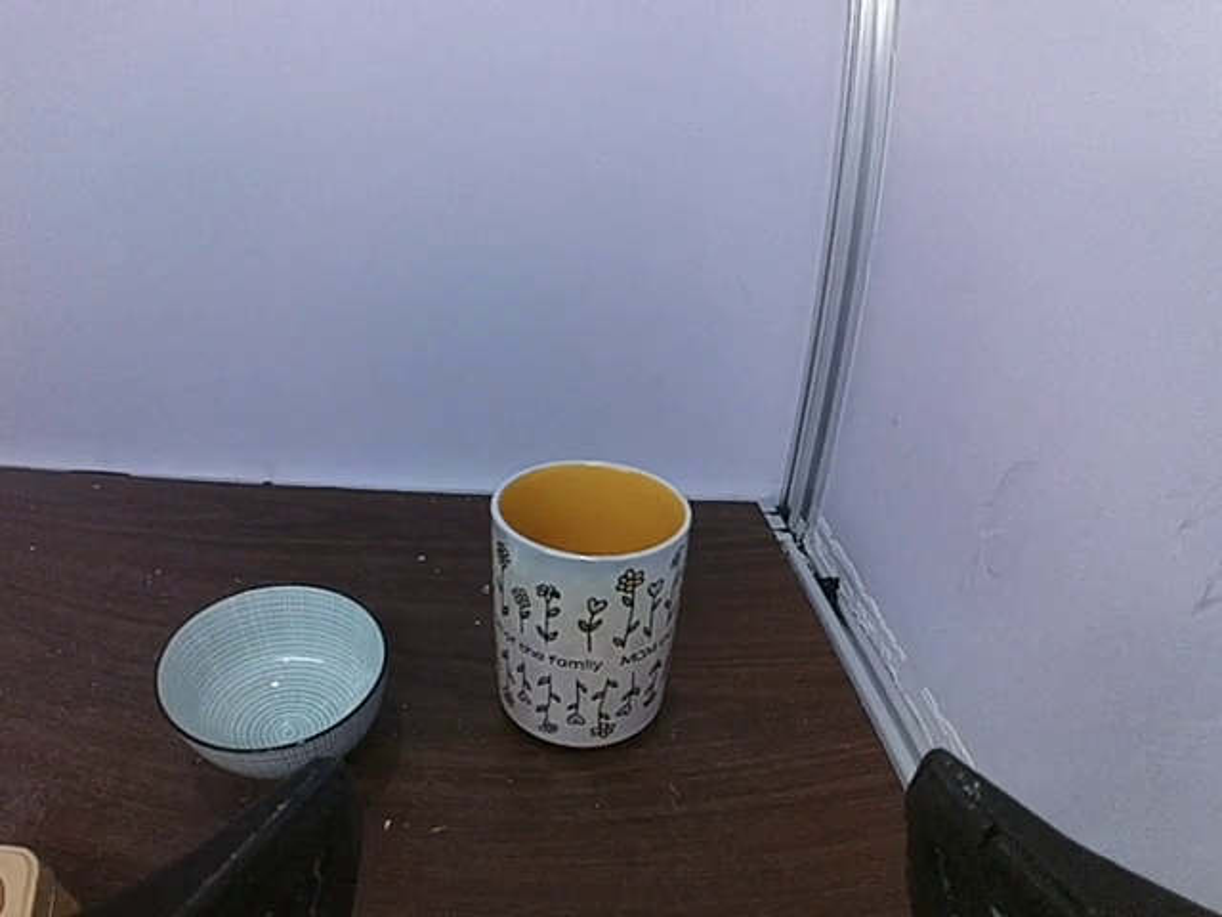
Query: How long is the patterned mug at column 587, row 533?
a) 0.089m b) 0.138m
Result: b) 0.138m
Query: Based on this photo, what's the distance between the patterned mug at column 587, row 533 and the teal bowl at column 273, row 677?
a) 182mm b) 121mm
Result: a) 182mm
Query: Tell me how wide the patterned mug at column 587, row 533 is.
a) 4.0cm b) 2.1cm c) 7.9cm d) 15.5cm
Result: c) 7.9cm
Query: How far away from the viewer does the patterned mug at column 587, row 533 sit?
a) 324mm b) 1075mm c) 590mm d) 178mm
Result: a) 324mm
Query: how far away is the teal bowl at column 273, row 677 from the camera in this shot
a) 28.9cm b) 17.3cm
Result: a) 28.9cm
